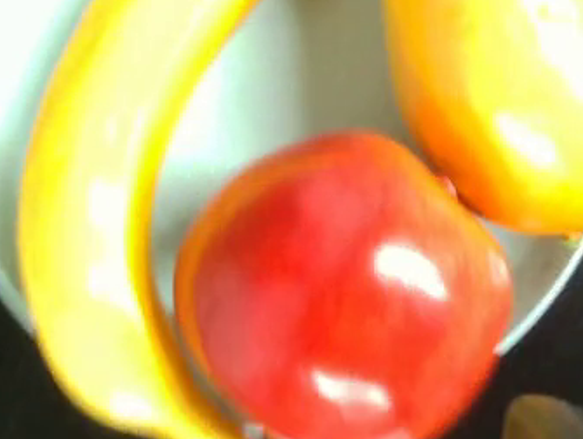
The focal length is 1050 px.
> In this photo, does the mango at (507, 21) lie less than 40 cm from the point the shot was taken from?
yep
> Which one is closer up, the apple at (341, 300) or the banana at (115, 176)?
the apple
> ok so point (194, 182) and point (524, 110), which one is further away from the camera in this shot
point (194, 182)
